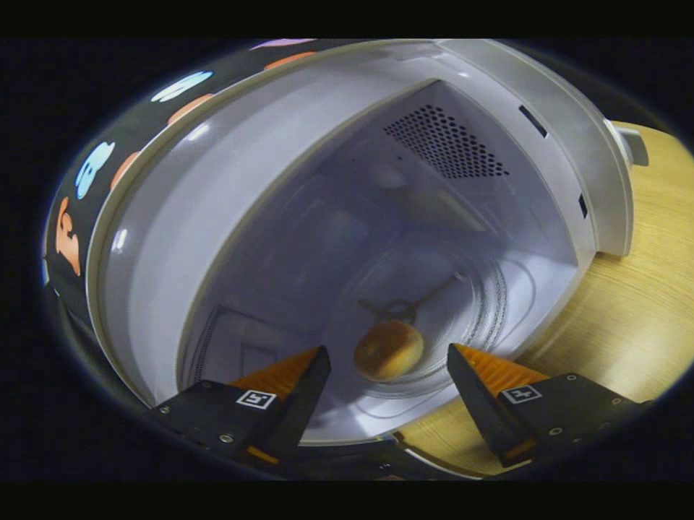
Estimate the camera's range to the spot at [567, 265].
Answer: 112 millimetres
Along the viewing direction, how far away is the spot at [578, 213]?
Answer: 88 millimetres
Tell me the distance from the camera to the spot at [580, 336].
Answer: 97 millimetres
